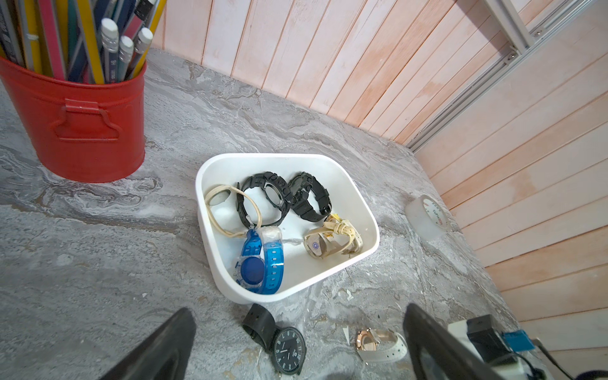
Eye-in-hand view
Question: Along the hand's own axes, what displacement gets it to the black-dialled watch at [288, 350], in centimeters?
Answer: Left: 1.0 centimeters, then down: 15.2 centimeters, then forward: 6.9 centimeters

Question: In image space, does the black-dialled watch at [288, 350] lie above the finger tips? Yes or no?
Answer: No

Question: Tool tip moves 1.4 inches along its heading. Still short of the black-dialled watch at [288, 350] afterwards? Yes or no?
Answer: Yes

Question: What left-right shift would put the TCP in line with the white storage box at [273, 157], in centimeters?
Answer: Left: 3.5 centimeters

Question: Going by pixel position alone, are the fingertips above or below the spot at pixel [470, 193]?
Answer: Below

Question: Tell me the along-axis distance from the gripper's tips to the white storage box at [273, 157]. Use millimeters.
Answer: 219 millimeters

